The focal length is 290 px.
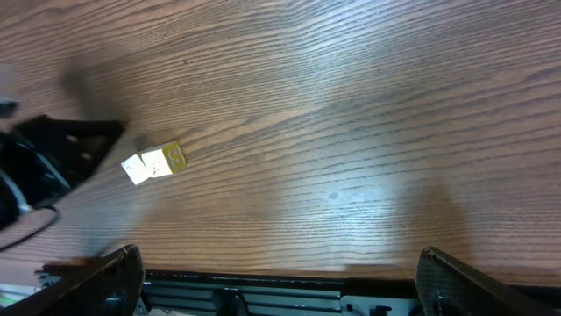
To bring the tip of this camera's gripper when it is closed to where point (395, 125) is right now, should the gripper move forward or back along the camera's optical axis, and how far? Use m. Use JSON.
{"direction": "forward", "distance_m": 0.154}

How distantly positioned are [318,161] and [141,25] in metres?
0.23

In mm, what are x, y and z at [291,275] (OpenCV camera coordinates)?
(17, 147, 352)

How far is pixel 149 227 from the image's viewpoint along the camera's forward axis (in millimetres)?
399

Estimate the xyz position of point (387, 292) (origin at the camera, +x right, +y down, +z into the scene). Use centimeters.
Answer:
(11.3, 14.1, 29.3)

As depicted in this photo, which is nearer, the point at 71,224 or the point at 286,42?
the point at 286,42

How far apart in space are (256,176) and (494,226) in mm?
232

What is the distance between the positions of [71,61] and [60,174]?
0.17m

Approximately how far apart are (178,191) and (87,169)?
0.11 metres

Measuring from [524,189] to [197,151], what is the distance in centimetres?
31.4

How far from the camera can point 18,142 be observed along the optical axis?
23.5 centimetres

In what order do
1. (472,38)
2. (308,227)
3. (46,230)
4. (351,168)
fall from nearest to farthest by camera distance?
1. (472,38)
2. (351,168)
3. (308,227)
4. (46,230)

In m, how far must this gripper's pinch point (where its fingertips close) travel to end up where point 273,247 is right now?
0.26

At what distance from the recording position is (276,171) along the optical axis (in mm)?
303

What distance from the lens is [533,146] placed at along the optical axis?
0.22 m

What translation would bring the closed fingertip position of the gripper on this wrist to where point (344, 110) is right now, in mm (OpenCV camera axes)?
(61, -77, 163)

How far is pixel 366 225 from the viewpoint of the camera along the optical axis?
0.29m

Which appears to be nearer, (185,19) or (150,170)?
(185,19)

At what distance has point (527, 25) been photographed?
198 millimetres

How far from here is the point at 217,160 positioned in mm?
321

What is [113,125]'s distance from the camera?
320 millimetres

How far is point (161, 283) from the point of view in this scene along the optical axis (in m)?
0.41

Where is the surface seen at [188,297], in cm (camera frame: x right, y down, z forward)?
(-12.8, 20.1, 40.5)

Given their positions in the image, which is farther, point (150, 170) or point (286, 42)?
point (150, 170)

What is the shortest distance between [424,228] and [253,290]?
0.713 feet

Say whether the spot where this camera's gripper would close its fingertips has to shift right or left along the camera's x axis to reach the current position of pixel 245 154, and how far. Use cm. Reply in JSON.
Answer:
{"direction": "left", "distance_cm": 3.4}

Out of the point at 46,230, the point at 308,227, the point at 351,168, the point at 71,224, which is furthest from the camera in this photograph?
the point at 46,230
